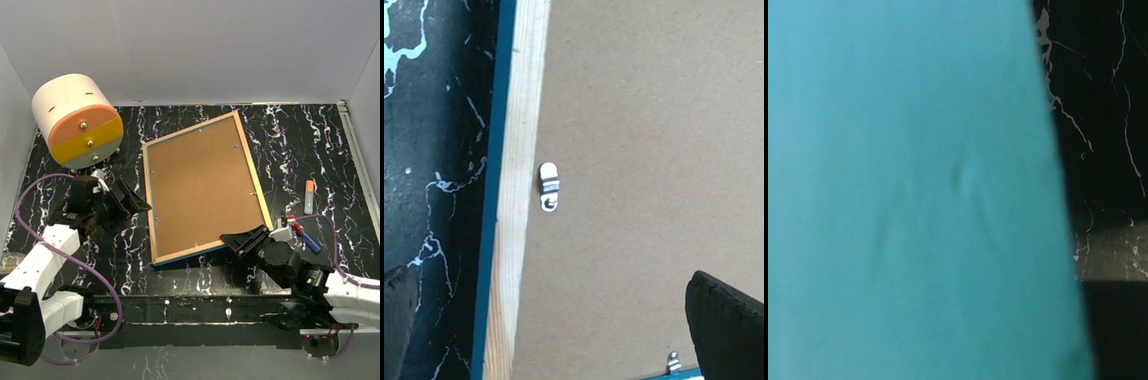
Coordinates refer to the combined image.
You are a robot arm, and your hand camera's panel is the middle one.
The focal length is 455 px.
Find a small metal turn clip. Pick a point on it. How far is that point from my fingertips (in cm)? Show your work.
Where the fingertips would meet: pixel (549, 276), depth ≈ 14.9 cm
Small metal turn clip: pixel (548, 186), depth ≈ 20.6 cm
Forward = object depth - fingertip depth = 20.6 - 14.9 = 5.7 cm
Right of the fingertips ≈ -0.1 cm
Down from the fingertips ≈ -3.4 cm
Total distance = sqrt(forward^2 + right^2 + down^2) = sqrt(5.7^2 + (-0.1)^2 + (-3.4)^2) = 6.6 cm
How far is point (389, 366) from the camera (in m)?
0.126
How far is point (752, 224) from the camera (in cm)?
28.5
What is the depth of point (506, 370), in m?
0.229
